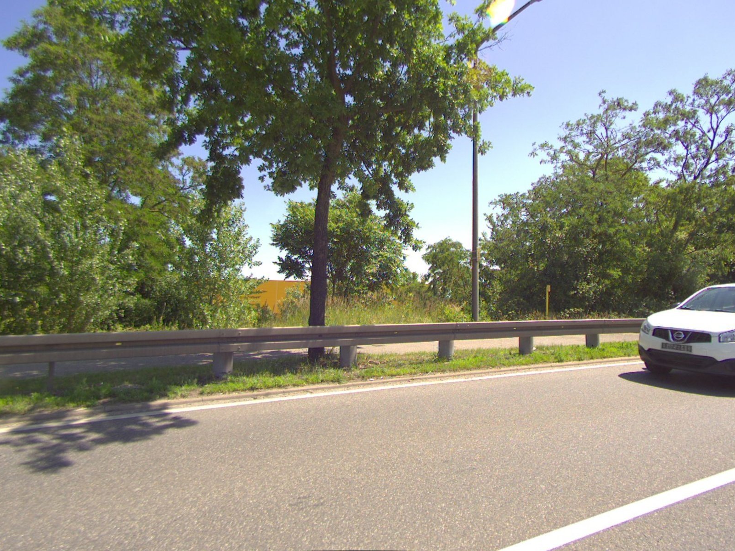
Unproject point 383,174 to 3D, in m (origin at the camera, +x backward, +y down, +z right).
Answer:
(-9.39, -2.02, 0.34)

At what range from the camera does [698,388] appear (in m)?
6.61

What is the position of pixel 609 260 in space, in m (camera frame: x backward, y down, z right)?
(-16.80, -0.55, 8.92)

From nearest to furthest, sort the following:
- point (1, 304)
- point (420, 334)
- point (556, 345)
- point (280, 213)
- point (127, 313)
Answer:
point (420, 334) → point (556, 345) → point (1, 304) → point (127, 313) → point (280, 213)

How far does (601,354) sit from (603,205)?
342 inches

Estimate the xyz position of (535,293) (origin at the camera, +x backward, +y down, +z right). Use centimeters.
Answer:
(-1752, 65, 649)

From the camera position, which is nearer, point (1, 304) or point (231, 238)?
point (1, 304)

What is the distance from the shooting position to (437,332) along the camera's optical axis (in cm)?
772

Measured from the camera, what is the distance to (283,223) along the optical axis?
61.8 ft

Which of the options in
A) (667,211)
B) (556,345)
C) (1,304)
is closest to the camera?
(556,345)

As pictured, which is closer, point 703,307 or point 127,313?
point 703,307

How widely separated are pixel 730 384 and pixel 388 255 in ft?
37.4

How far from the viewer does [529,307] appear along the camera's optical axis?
50.8 ft

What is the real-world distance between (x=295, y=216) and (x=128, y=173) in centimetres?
620

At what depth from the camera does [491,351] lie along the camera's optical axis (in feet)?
29.6

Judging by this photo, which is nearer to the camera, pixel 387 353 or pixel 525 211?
pixel 387 353

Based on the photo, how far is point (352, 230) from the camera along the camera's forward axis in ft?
55.9

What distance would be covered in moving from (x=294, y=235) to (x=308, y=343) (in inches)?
488

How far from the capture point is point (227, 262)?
13.9 meters

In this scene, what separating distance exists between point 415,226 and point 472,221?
4550 mm

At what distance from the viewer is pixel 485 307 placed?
603 inches

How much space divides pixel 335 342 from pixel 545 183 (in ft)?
54.0

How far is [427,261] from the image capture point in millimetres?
36265
